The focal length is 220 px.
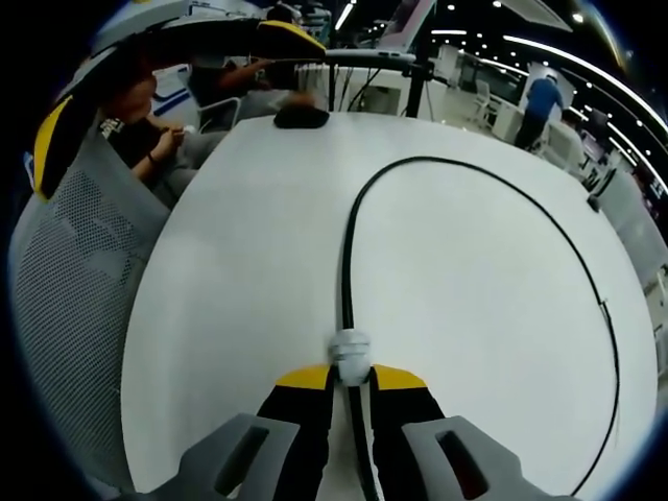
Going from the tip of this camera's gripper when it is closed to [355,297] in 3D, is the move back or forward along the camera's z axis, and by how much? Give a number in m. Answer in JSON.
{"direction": "forward", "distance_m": 0.031}

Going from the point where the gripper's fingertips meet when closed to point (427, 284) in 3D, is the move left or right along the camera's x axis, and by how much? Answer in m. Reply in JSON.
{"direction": "right", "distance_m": 0.062}

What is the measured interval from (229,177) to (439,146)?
341mm

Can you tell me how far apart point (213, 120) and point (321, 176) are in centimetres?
125.5

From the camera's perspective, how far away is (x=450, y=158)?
30.4 centimetres

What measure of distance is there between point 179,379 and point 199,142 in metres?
1.00

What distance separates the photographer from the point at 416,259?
17.9cm

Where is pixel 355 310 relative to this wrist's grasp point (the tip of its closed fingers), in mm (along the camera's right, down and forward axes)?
(4, -27, 25)

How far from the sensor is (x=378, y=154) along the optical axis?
0.28 meters

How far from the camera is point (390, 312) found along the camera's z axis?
0.494 feet

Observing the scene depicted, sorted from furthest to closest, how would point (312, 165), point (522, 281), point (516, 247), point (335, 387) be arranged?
point (312, 165) → point (516, 247) → point (522, 281) → point (335, 387)

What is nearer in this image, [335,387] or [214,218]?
[335,387]

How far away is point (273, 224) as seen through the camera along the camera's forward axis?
193 mm

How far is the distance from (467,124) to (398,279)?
405.1 cm

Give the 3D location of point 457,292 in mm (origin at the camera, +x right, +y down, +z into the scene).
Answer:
(92, 26, 162)

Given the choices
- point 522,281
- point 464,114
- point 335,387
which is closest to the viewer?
point 335,387

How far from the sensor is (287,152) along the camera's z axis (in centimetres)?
27.7

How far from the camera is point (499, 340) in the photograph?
13.7 centimetres

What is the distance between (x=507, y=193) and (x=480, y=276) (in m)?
0.20

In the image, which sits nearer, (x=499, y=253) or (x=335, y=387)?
(x=335, y=387)

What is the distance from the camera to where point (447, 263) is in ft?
0.58

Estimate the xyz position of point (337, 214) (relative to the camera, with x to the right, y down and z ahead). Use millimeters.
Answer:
(-6, -43, 205)

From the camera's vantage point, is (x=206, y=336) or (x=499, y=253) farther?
(x=499, y=253)

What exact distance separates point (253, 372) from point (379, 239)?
0.471 ft

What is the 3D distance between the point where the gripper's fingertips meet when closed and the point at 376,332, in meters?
0.03

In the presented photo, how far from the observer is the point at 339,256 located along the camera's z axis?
0.579 feet

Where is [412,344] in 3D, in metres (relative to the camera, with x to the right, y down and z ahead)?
(0.046, 0.057, 0.137)
